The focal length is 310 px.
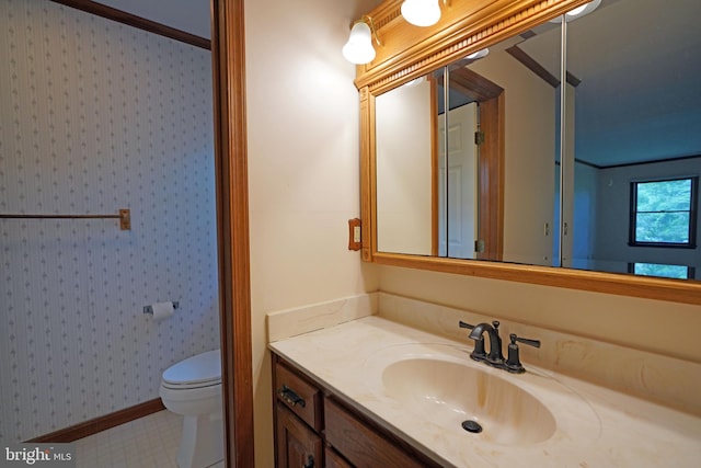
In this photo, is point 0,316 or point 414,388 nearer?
point 414,388

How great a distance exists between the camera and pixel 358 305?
4.35ft

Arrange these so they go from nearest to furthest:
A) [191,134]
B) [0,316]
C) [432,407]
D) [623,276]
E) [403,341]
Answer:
[623,276], [432,407], [403,341], [0,316], [191,134]

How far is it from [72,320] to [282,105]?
1681 millimetres

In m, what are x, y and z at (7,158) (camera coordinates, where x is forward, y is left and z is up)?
(1.52, 1.69, 0.37)

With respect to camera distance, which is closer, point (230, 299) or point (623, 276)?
point (623, 276)

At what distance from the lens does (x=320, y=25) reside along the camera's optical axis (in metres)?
1.18

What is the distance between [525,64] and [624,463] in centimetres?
96

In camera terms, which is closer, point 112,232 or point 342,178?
point 342,178

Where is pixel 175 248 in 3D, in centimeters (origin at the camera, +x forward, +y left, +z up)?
(203, 115, -9)

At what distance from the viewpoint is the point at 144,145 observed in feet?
6.21

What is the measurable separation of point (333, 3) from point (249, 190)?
83 cm

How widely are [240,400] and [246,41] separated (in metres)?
1.19

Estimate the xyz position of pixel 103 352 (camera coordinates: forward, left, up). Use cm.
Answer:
(178, 142, -68)

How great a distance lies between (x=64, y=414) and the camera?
1.67m

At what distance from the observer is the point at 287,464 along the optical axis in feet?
3.35

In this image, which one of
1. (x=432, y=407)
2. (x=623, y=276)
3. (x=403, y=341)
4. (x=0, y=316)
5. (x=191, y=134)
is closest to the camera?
(x=623, y=276)

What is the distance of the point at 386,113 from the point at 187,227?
1556 mm

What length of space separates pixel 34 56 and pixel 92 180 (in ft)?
2.09

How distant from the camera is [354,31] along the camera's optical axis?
1.11 meters

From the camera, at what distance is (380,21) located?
1.17 metres

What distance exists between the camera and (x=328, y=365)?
89 cm

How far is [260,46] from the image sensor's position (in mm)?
1039
